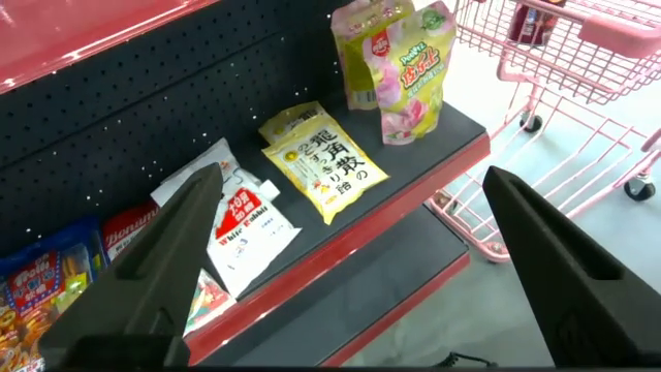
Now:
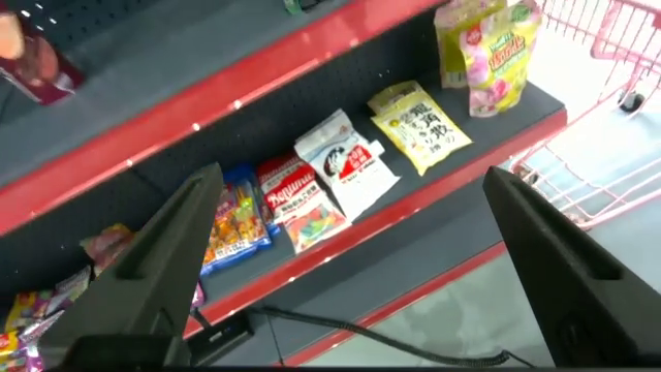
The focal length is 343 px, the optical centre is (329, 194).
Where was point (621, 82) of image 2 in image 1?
[522, 103]
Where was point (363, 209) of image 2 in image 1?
[251, 278]
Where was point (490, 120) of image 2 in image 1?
[406, 149]
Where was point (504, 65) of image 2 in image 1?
[418, 82]
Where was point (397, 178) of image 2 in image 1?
[296, 230]
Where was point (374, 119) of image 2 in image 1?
[266, 151]
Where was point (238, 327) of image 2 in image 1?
out of view
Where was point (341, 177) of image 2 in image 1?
[219, 235]
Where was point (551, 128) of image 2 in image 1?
[474, 156]
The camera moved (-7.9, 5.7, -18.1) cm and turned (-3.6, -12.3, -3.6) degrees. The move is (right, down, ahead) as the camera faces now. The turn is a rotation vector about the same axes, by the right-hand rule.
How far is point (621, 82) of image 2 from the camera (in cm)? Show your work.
Same point in image 1: (522, 103)
Lens distortion: small
With the camera's turn undone = (522, 103) rotated by (3.6, 12.3, 3.6) degrees = (647, 79)
Parallax in x = 647 - 621 = 26 px
Pixels from centre = 647 - 329 = 318 px
Depth = (focal length × move right - pixels from centre × move ahead) / parallax = (343 × (-7.9) - 318 × (-18.1)) / 26 = (-2709.7 - (-5755.8)) / 26 = 3046.1 / 26 = 117.2 cm
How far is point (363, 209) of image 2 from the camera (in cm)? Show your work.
Same point in image 1: (251, 278)
Lens distortion: small
With the camera's turn undone = (251, 278) rotated by (3.6, 12.3, 3.6) degrees = (322, 251)
Parallax in y = 251 - 209 = 42 px
Pixels from centre = 251 - 194 = 57 px
Depth = (focal length × move down - pixels from centre × move ahead) / parallax = (343 × 5.7 - 57 × (-18.1)) / 42 = (1955.1 - (-1031.7)) / 42 = 2986.8 / 42 = 71.1 cm
